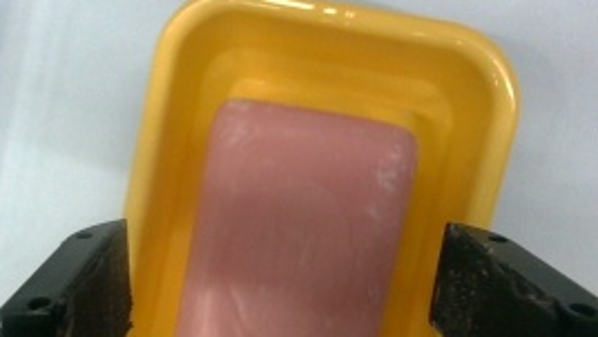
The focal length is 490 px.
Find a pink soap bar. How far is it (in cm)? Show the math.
Location: (297, 257)
Edge pixels: (194, 238), (389, 277)
Apparent size = √((389 − 194)² + (277 − 238)²) = 199 px
Physical size ≈ 4.9 cm
Depth = focal length × physical size ÷ apparent size = 490 × 4.9 ÷ 199 = 12.1 cm
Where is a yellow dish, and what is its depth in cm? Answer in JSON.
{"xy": [320, 23], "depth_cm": 12.0}
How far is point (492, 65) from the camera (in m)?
0.116
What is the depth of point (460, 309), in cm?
9.1
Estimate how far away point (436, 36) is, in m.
0.117
